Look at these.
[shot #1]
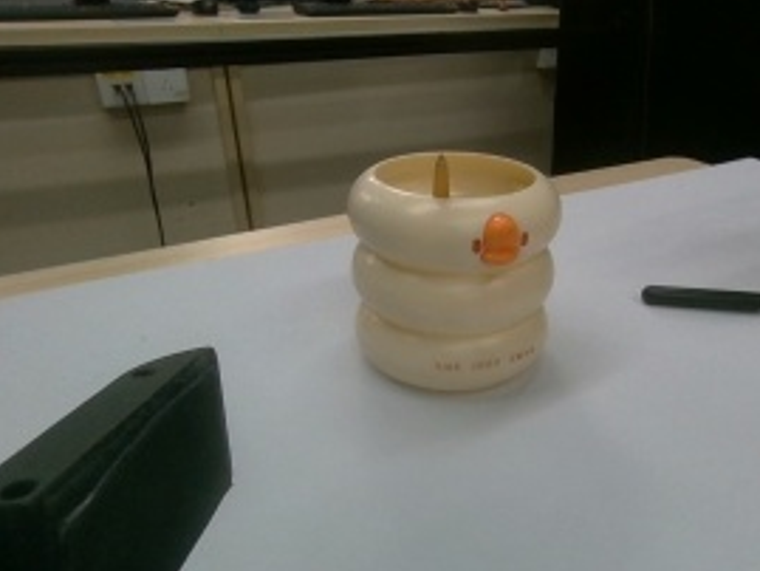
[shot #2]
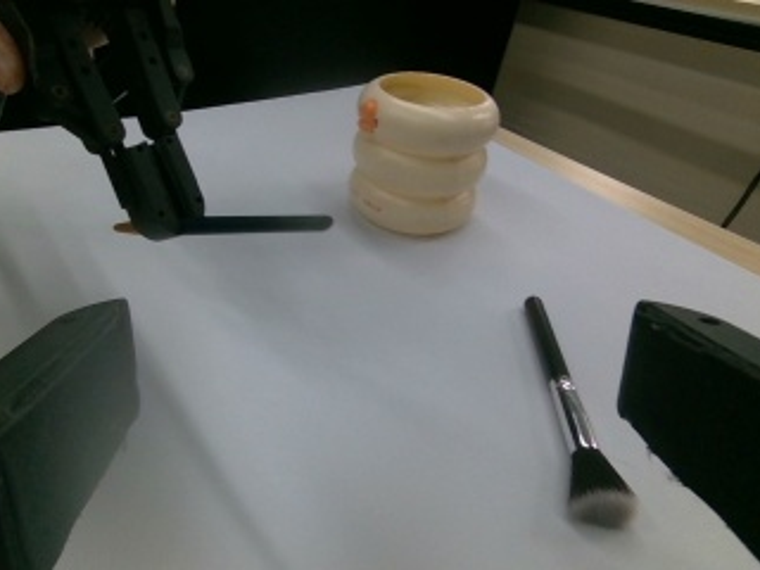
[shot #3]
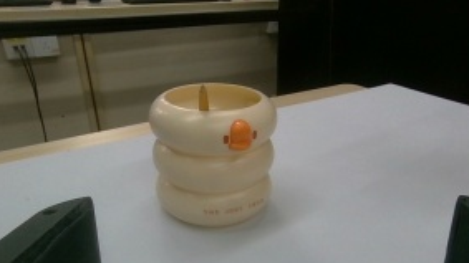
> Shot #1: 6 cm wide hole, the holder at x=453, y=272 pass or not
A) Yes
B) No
B)
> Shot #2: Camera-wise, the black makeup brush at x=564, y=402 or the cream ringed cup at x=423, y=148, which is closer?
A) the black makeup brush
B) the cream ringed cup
A)
